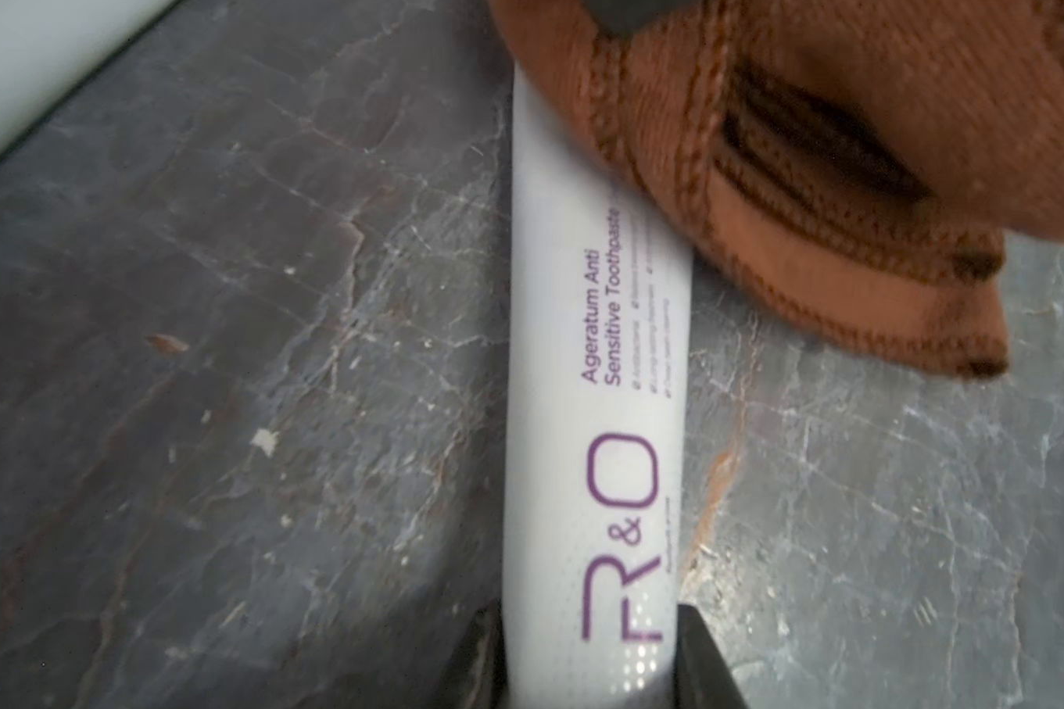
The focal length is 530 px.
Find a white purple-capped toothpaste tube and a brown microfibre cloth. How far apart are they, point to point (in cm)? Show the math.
White purple-capped toothpaste tube: at (600, 318), depth ~ 9.7 cm
Brown microfibre cloth: at (892, 103), depth ~ 8.2 cm
Offset across the image ~ 5.4 cm
Depth offset = 9.7 - 8.2 = 1.5 cm
Straight-line distance = sqrt(offset across the image**2 + depth offset**2) = sqrt(5.4**2 + 1.5**2) = 5.6 cm
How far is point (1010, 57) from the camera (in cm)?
6.9
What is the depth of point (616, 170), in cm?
10.2
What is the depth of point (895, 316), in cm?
12.8
